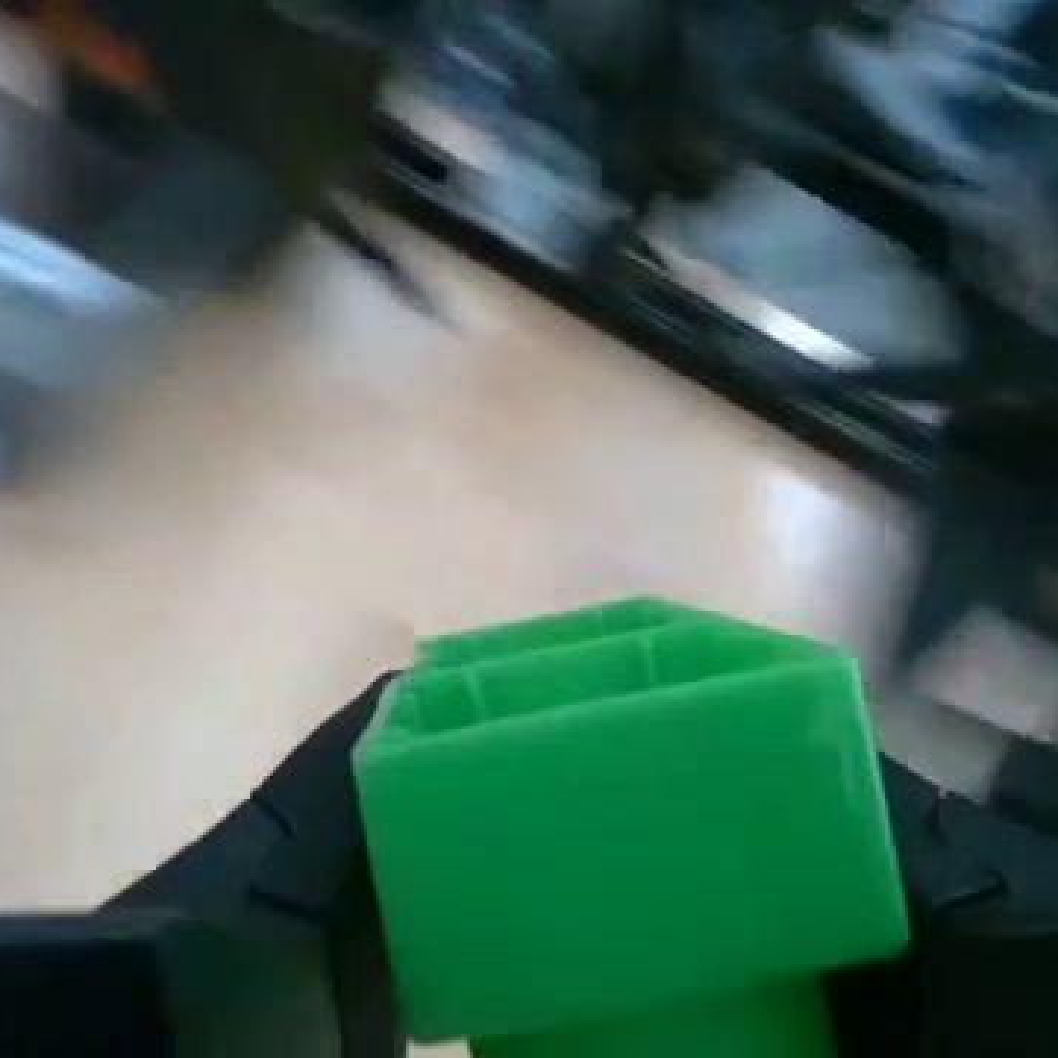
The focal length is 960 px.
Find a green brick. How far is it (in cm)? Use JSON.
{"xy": [633, 865], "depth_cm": 6.3}
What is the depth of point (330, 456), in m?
0.371
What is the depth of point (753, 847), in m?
0.063
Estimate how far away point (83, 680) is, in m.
0.266
